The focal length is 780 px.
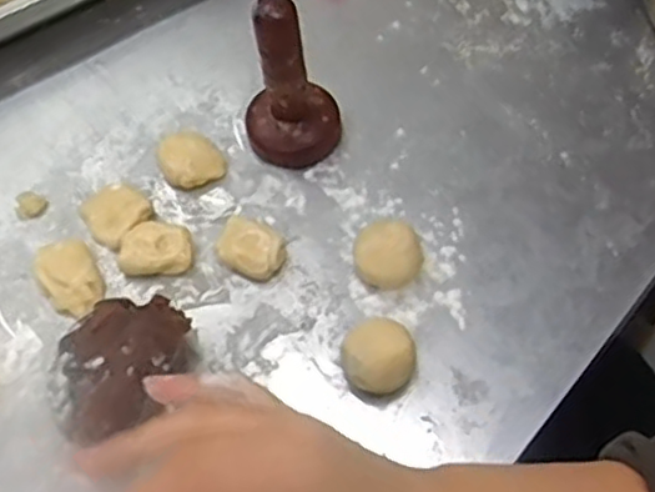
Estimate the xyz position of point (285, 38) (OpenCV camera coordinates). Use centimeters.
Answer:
(-2.6, -13.2, 49.4)

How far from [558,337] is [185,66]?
13.77 inches

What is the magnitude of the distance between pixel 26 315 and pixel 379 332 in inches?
8.86

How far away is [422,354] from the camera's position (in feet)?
1.61

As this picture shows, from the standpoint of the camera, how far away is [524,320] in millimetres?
496

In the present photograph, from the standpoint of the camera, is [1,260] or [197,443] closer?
[197,443]

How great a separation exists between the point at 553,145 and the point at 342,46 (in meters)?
0.19

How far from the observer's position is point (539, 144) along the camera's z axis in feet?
1.84

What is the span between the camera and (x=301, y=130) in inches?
21.81

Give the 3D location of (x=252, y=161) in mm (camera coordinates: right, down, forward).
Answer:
(-53, -62, 571)

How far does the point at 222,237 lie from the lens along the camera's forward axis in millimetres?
535

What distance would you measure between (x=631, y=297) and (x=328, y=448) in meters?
0.27

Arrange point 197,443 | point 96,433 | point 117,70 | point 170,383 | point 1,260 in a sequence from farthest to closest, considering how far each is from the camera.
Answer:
point 117,70 → point 1,260 → point 96,433 → point 170,383 → point 197,443

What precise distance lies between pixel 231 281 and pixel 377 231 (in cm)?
10.2

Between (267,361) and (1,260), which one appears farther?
(1,260)

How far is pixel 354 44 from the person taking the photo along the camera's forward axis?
621mm

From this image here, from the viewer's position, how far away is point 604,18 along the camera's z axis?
0.62 metres

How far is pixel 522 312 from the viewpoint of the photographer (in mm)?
499

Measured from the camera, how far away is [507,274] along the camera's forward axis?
1.681ft

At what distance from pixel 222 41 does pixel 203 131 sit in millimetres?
89

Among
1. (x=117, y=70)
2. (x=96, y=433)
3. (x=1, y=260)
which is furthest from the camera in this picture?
(x=117, y=70)

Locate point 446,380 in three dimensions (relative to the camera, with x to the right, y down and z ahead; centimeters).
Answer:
(7.3, 8.1, 48.2)
